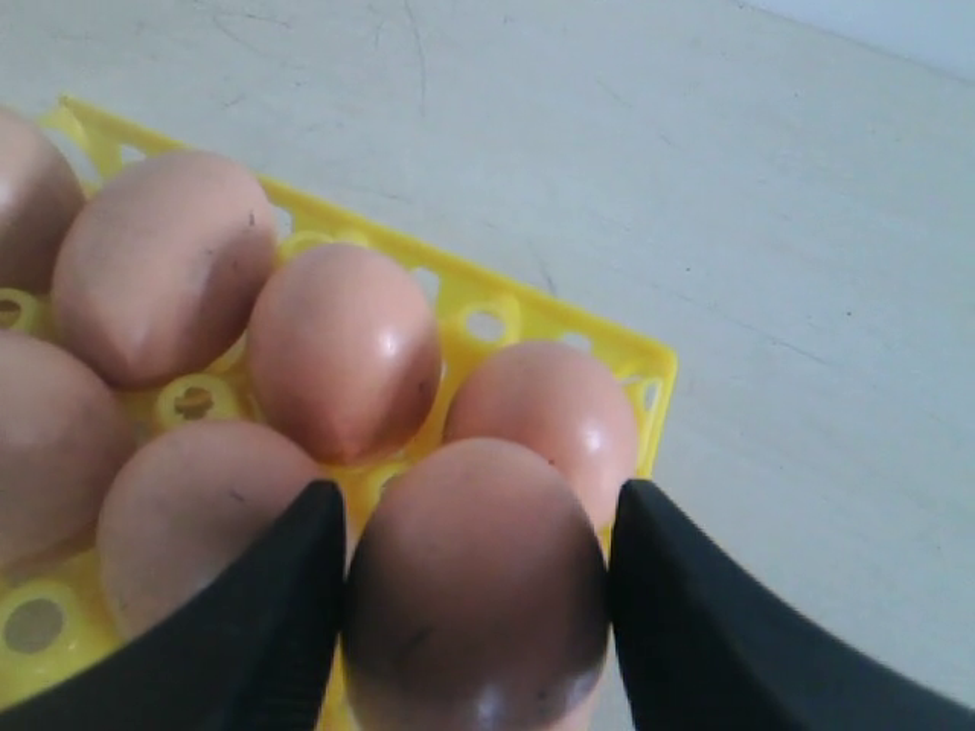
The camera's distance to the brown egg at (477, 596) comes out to 0.100 m.
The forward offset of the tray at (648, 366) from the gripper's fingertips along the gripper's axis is 0.096 m.
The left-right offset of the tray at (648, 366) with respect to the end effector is 0.048 m right.
